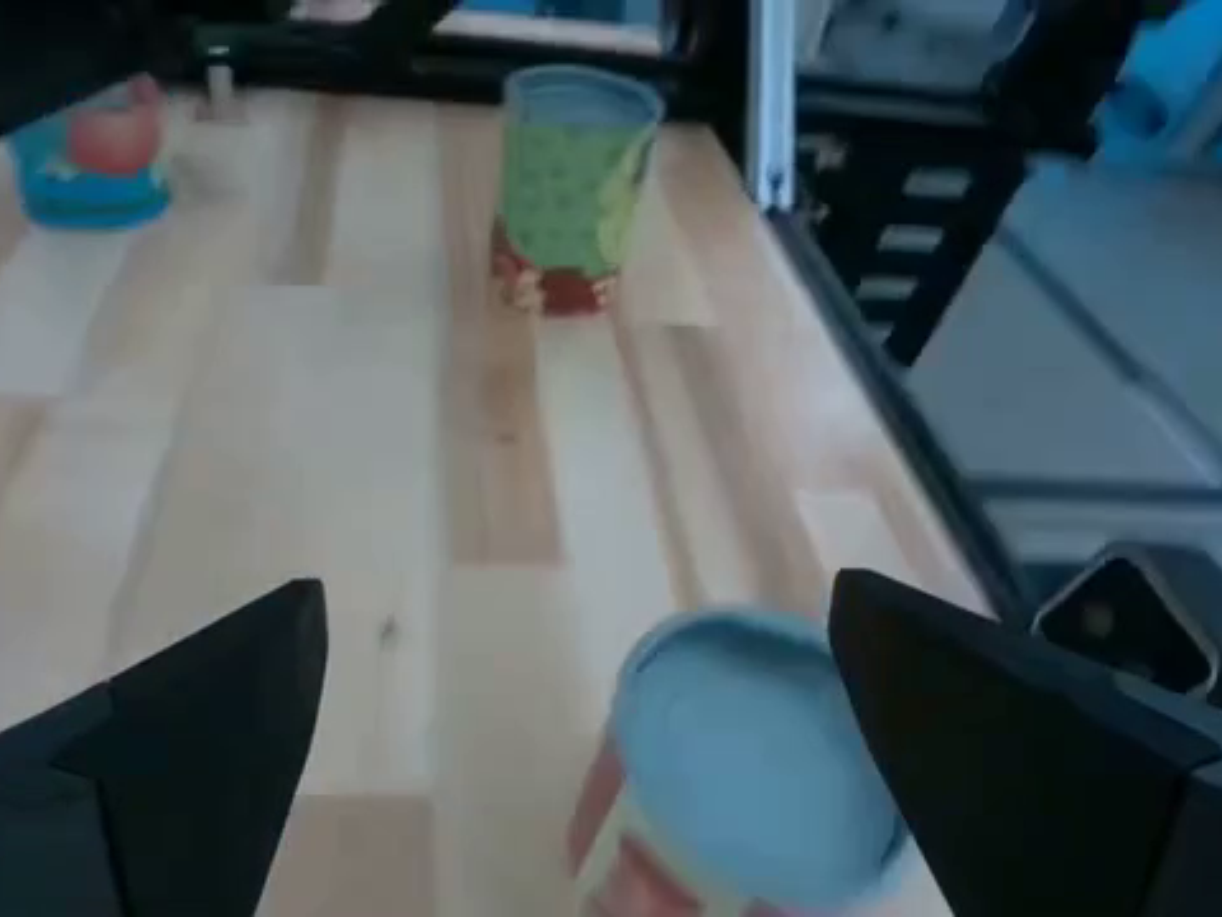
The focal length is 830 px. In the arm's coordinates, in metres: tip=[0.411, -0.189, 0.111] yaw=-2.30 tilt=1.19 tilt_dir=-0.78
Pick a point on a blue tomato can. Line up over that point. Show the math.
Blue tomato can: pixel (90, 164)
Going straight down, the gripper lands: below the image
Gap right in the image ≈ -0.180 m
Gap up in the image ≈ 0.280 m
Image right, in the arm's axes = (cos(yaw), sin(yaw)) = (cos(-2.30), sin(-2.30)) = (-0.666, -0.746)
Image up, in the arm's axes = (-sin(yaw), cos(yaw)) = (0.746, -0.666)
Move = gap right · image right + gap up · image up = -0.180 · (-0.666, -0.746) + 0.280 · (0.746, -0.666) = (0.329, -0.052) m
Target = tip + move = (0.411, -0.189) + (0.329, -0.052) = (0.740, -0.241) m
Length of the move = √(0.329² + (-0.052)²) = 0.333 m
Lined up before moving (within 0.02 m)? 0.333 ≥ 0.02, so no
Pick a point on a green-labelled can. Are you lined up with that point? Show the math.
Green-labelled can: pixel (576, 189)
Going straight down, the gripper lands: below the image
Gap right in the image ≈ 0.025 m
Gap up in the image ≈ 0.249 m
Image right, in the arm's axes = (cos(yaw), sin(yaw)) = (cos(-2.30), sin(-2.30)) = (-0.666, -0.746)
Image up, in the arm's axes = (-sin(yaw), cos(yaw)) = (0.746, -0.666)
Move = gap right · image right + gap up · image up = 0.025 · (-0.666, -0.746) + 0.249 · (0.746, -0.666) = (0.169, -0.184) m
Target = tip + move = (0.411, -0.189) + (0.169, -0.184) = (0.580, -0.373) m
Length of the move = √(0.169² + (-0.184)²) = 0.250 m
Lined up (within 0.02 m)? 0.250 ≥ 0.02, so no
